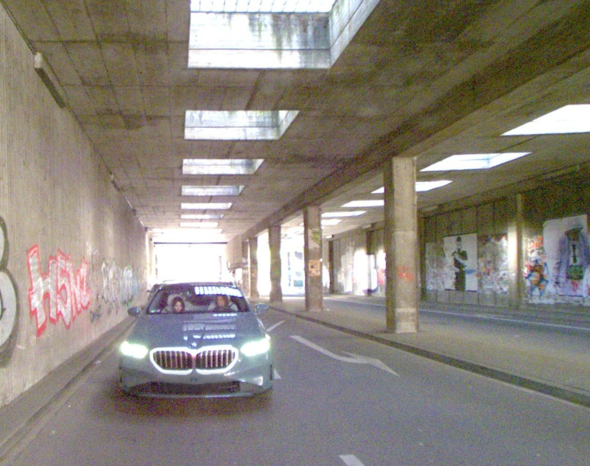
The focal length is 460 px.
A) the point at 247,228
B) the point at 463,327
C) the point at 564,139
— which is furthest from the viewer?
the point at 247,228

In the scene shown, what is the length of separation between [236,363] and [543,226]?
57.4ft

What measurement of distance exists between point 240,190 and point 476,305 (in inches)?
483

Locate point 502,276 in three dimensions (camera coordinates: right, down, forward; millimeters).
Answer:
(8110, 1936, 21570)

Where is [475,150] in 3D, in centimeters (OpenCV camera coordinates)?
(440, -207, 1385)

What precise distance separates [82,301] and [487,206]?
60.9 ft

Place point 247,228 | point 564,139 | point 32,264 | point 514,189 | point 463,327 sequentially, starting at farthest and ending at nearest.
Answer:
point 247,228 → point 514,189 → point 463,327 → point 564,139 → point 32,264

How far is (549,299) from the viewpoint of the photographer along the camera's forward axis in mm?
19086

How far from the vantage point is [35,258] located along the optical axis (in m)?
5.98

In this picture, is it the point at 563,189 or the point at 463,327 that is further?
the point at 563,189

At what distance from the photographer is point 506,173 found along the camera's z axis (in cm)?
1786

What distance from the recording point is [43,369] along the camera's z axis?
6.17 metres

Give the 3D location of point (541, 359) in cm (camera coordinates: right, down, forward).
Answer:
(425, 237, 943)

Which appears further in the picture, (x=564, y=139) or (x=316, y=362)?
(x=564, y=139)

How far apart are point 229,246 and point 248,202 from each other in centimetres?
2466

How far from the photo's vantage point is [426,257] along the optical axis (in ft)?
89.1

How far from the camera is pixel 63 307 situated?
742cm

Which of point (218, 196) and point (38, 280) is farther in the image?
point (218, 196)

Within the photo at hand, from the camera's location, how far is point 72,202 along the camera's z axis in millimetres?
8455

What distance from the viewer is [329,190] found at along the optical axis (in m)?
15.9

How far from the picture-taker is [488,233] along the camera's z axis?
22486mm

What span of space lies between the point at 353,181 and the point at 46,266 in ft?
30.4

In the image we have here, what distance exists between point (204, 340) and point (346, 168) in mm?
9976
